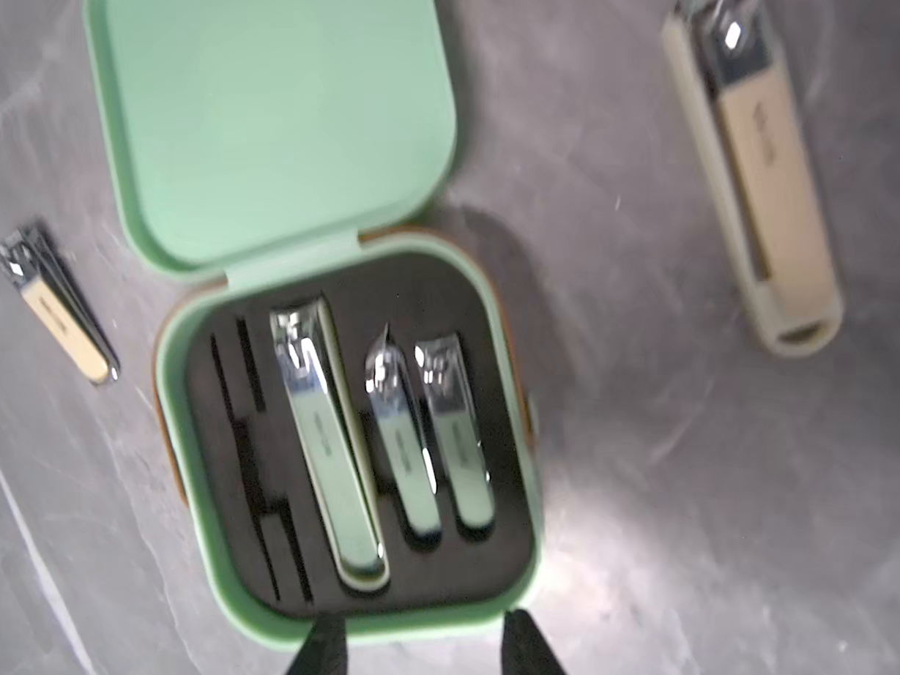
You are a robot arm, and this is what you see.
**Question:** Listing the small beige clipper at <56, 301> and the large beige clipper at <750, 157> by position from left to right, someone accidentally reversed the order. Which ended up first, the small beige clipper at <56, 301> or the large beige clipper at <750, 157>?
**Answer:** the large beige clipper

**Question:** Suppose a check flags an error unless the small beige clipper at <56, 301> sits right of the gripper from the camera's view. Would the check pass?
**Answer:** no

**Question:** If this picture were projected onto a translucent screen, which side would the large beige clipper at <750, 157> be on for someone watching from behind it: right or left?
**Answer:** left

